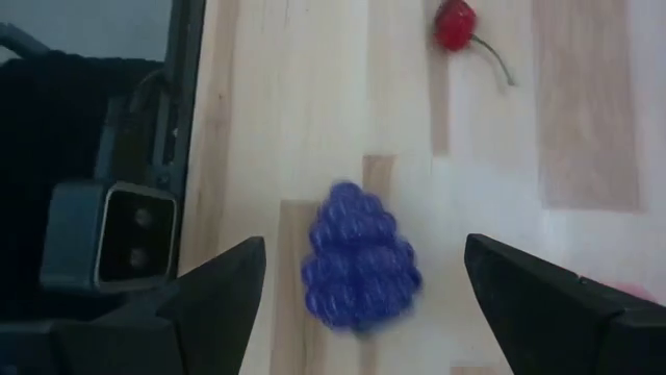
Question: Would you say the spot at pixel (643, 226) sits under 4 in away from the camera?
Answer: Nope.

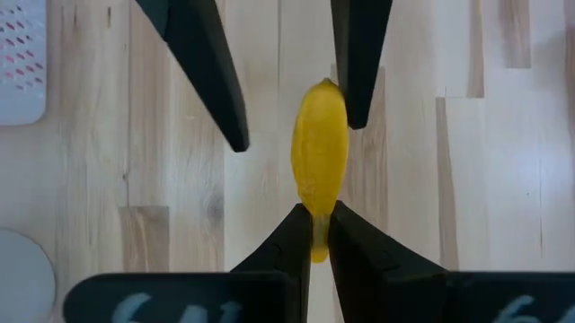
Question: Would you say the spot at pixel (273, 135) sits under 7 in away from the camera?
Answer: Nope.

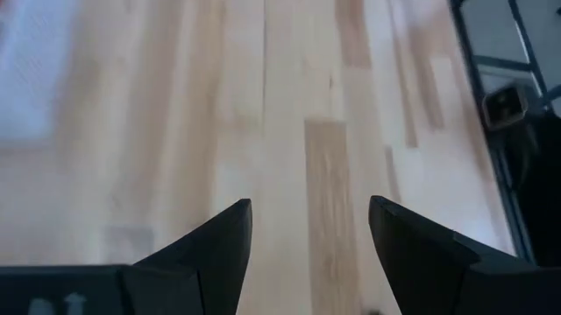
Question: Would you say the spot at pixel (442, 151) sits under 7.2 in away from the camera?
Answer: Nope.

